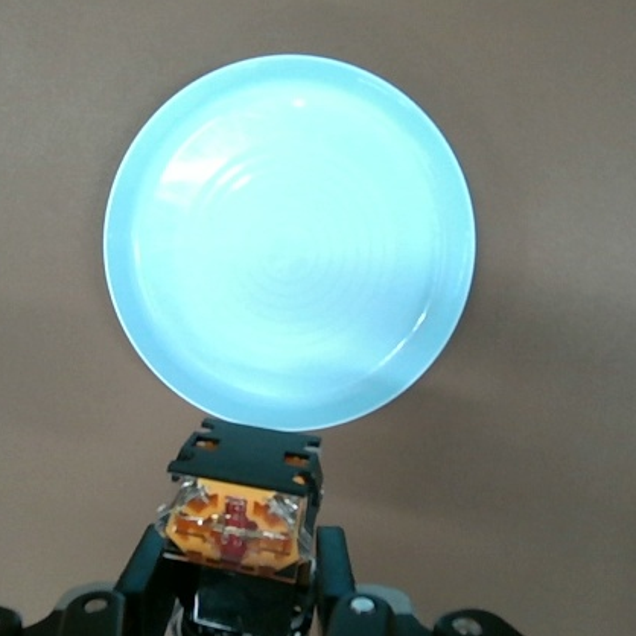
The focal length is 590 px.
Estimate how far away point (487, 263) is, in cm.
31.2
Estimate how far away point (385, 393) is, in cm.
31.2
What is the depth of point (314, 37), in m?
0.29
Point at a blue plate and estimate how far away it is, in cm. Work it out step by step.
Location: (291, 228)
Opposite edges: (104, 242), (473, 242)
Size in the image = 473 - 104 = 369 px
Real size ≈ 18.6 cm
Depth = focal length · real size / size in the image = 590 · 18.6 / 369 = 29.7 cm
